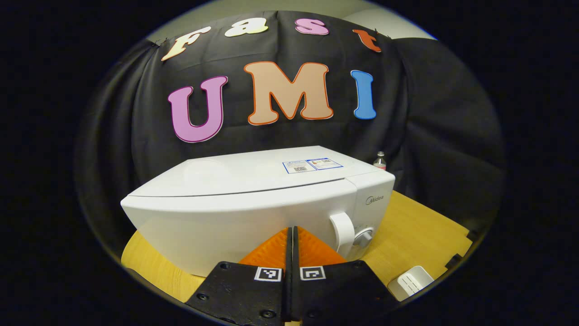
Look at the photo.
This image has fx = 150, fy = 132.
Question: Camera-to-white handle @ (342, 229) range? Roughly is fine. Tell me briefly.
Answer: About 129 millimetres.

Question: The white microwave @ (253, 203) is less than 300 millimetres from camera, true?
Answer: yes

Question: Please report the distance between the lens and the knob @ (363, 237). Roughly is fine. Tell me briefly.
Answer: The knob @ (363, 237) sits about 160 millimetres away.

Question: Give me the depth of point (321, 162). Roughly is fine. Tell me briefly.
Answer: Its depth is about 224 millimetres.

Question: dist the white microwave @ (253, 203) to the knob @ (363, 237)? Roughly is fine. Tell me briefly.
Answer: About 159 millimetres, straight-line.

